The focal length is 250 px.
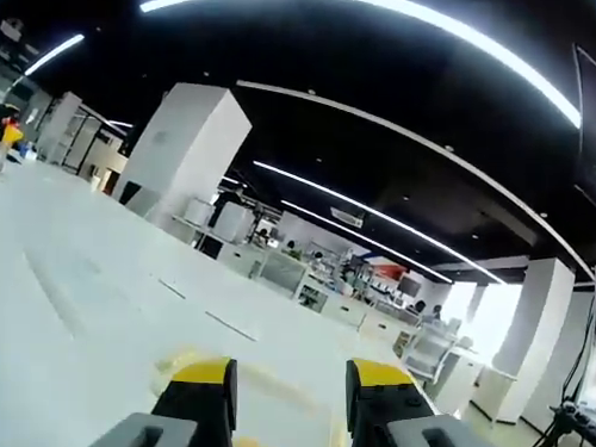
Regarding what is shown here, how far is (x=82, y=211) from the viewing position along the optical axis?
625 mm

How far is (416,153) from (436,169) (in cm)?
38.6

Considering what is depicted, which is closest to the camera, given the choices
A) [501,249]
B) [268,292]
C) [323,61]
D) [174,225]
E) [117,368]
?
[117,368]

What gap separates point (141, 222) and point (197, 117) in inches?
96.96

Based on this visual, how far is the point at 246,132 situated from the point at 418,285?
13.858ft

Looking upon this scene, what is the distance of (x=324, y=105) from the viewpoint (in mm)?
2954

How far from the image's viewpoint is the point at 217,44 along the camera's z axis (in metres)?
2.40

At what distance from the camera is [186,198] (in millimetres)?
3174

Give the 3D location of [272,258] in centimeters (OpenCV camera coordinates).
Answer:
(-24.5, 33.0, 239.5)

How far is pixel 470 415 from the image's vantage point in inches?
79.51

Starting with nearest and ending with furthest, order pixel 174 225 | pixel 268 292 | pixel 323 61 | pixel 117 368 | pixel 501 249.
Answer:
pixel 117 368 < pixel 268 292 < pixel 323 61 < pixel 174 225 < pixel 501 249

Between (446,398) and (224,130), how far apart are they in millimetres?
4494

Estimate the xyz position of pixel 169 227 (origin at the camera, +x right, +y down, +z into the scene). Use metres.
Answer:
(-1.680, 0.014, 3.020)

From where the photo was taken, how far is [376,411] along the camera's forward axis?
0.06m

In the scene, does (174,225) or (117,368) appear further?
(174,225)

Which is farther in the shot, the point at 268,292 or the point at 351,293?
the point at 351,293

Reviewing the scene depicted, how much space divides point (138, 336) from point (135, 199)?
6.171 feet

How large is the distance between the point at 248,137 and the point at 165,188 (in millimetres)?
2161

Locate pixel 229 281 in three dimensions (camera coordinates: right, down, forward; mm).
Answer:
(-235, 198, 827)

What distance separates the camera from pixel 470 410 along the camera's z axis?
7.130 ft

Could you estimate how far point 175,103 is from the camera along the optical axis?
3.18 metres

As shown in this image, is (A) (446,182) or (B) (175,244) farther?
(A) (446,182)

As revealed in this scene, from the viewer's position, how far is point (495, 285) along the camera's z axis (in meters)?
3.98
